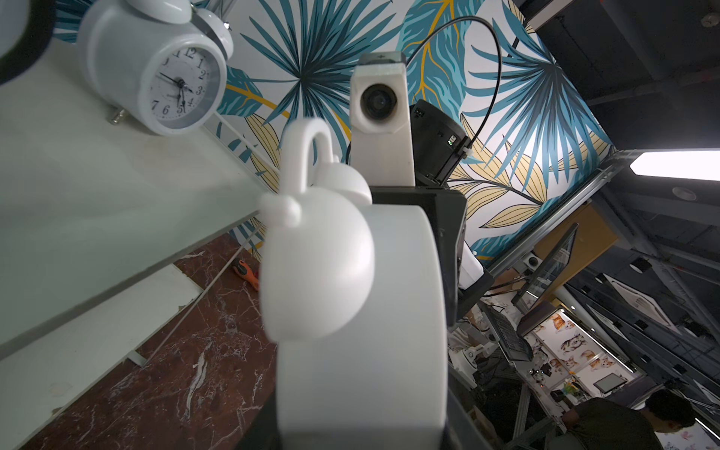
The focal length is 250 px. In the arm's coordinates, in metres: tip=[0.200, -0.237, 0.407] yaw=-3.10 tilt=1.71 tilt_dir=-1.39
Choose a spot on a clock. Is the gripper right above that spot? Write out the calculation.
Clock: at (156, 49)
Going straight down, the gripper lands: below the image
Gap right in the image ≈ -0.188 m
Gap up in the image ≈ 0.107 m
Image right, in the arm's axes = (cos(yaw), sin(yaw)) = (cos(-3.10), sin(-3.10)) = (-0.999, -0.042)
Image up, in the arm's axes = (-sin(yaw), cos(yaw)) = (0.042, -0.999)
Move = gap right · image right + gap up · image up = -0.188 · (-0.999, -0.042) + 0.107 · (0.042, -0.999) = (0.192, -0.099) m
Target = tip + move = (0.200, -0.237) + (0.192, -0.099) = (0.392, -0.336) m
Distance to move = √(0.192² + (-0.099)²) = 0.216 m
Lined up (within 0.02 m)? 0.216 ≥ 0.02, so no
